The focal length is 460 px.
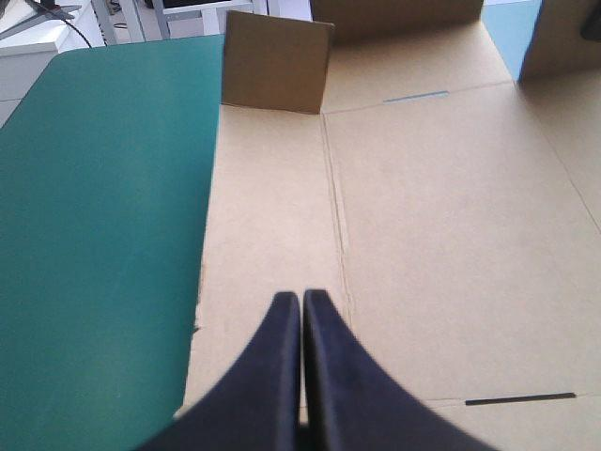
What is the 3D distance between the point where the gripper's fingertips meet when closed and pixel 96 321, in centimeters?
25.9

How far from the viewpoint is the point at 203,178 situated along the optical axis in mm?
446

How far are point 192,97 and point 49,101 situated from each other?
0.603 feet

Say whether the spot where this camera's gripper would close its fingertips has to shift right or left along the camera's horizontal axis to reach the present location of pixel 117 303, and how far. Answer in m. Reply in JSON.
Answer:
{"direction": "left", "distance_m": 0.132}

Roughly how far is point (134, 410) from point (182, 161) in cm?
25.4

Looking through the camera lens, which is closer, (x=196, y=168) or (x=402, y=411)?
(x=402, y=411)

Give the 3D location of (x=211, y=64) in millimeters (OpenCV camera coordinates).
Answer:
(-116, -189, 637)

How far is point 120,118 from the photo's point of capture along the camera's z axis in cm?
54.4

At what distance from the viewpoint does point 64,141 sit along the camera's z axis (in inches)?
20.28

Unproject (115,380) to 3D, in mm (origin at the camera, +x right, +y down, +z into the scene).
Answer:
(-114, 112, 295)

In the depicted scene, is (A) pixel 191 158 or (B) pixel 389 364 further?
(A) pixel 191 158

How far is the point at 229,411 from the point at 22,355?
0.310 metres

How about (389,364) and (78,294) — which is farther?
(78,294)

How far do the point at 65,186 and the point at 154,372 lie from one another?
0.239m

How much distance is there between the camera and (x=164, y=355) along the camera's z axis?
0.305 metres

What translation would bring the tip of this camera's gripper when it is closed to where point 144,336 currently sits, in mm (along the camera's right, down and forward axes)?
(-105, 60, 197)

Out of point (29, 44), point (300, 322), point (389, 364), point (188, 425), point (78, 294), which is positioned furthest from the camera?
point (29, 44)

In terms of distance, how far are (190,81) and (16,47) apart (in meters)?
0.891

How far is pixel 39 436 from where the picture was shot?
27.2 cm

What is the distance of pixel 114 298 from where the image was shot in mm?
345

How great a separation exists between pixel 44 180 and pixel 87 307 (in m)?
0.184

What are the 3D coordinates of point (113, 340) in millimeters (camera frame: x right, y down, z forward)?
(-124, 94, 317)

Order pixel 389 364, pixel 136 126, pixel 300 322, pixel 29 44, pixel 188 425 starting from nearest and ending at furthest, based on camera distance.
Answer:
1. pixel 188 425
2. pixel 300 322
3. pixel 389 364
4. pixel 136 126
5. pixel 29 44

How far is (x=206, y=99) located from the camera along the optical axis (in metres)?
0.565

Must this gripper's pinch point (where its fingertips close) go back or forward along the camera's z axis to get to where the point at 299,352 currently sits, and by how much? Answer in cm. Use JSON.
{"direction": "back", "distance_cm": 2.4}

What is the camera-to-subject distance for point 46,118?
1.826 feet

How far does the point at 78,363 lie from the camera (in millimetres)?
306
